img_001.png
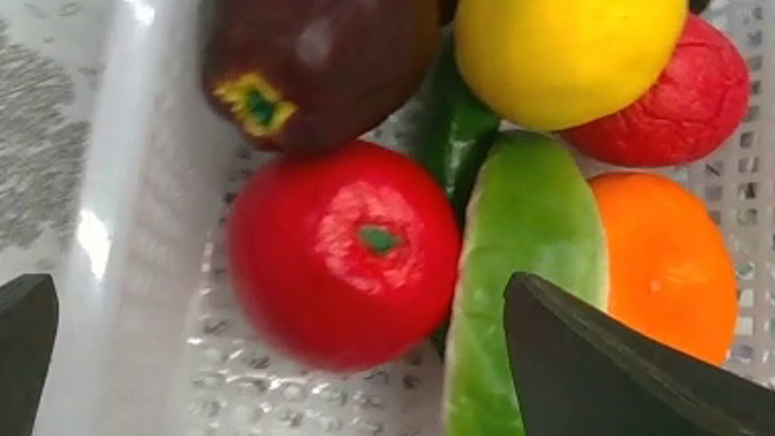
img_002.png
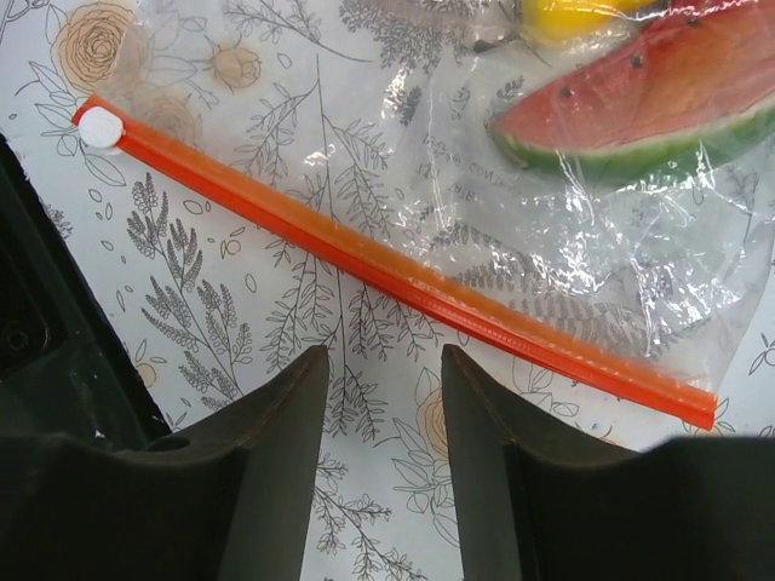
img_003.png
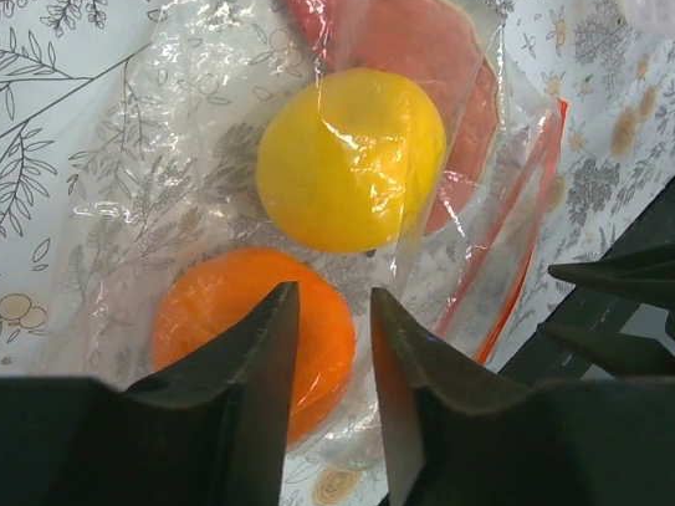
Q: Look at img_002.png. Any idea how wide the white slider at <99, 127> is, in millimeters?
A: 18 mm.
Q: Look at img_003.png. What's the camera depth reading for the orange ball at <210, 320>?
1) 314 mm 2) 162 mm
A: 2)
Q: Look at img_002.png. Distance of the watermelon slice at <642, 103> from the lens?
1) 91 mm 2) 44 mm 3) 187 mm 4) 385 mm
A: 3)
